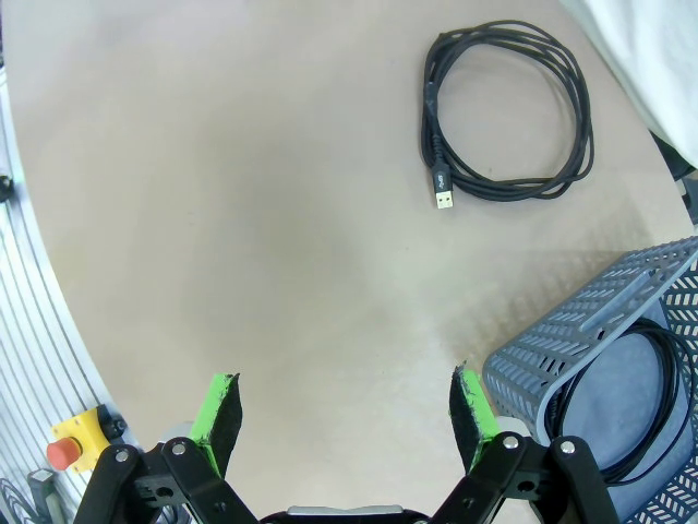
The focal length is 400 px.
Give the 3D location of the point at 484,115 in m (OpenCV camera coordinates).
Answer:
(0.119, -0.137, 0.313)

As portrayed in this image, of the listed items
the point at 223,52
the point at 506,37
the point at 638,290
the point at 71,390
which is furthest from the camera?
the point at 71,390

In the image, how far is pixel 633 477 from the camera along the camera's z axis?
30.1 cm

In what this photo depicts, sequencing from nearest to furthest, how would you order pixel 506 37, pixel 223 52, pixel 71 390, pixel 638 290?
pixel 638 290 → pixel 506 37 → pixel 223 52 → pixel 71 390

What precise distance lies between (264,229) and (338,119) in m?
0.110

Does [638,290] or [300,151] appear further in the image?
[300,151]

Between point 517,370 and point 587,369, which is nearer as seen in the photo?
point 517,370

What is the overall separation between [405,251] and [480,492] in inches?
9.72

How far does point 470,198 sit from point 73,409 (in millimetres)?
578

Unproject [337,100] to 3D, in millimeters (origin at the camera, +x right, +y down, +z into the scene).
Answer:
(-10, -144, 313)

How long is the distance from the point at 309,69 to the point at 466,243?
0.662 ft

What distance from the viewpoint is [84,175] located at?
1.018 feet

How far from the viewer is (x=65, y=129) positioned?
31.1 cm

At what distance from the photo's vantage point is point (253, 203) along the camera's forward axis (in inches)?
12.21

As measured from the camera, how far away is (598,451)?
0.302m

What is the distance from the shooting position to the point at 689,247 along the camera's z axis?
0.202 meters

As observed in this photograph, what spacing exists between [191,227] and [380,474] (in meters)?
0.261

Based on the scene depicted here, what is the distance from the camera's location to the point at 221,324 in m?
0.308

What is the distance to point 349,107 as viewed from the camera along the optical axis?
312mm

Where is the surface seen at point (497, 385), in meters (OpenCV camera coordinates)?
(0.109, 0.084, 0.267)

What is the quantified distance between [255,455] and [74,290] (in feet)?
0.741

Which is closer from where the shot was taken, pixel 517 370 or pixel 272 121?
pixel 517 370

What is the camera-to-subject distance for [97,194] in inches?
12.20
